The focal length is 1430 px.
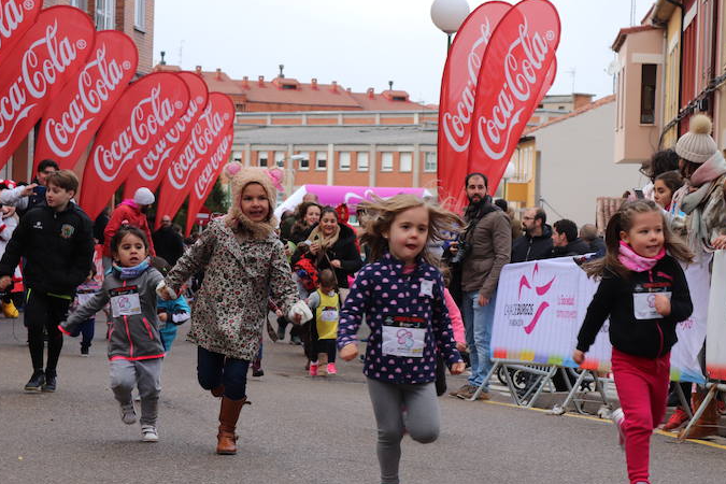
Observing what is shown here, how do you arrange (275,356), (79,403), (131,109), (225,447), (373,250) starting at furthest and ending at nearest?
(131,109)
(275,356)
(79,403)
(225,447)
(373,250)

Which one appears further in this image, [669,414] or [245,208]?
[669,414]

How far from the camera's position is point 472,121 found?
16.8 metres

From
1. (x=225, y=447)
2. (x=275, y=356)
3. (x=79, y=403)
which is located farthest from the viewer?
(x=275, y=356)

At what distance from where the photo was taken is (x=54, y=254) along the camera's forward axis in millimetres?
11395

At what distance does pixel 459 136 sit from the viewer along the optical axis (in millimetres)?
17155

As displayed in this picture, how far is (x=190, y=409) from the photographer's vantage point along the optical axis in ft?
35.6

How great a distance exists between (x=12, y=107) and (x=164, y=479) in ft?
41.3

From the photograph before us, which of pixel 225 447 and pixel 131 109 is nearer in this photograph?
pixel 225 447

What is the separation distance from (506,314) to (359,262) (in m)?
2.77

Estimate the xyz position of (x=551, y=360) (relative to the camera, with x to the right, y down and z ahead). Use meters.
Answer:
(1.62, 1.02, 12.32)

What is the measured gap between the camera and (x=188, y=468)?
310 inches

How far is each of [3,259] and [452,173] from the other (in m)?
6.97

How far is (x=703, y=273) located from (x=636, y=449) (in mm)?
3554

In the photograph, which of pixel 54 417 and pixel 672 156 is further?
pixel 672 156

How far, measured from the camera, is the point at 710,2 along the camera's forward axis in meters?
30.0

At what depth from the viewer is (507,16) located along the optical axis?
55.7 feet

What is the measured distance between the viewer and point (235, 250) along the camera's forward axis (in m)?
8.65

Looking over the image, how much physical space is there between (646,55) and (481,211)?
29.7 metres

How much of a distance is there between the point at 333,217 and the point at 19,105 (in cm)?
585

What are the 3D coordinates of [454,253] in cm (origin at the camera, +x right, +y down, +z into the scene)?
(87, 11, 1368)

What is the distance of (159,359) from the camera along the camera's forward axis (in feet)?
30.4

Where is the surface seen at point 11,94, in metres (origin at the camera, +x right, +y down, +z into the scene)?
(-4.72, -1.98, 19.15)
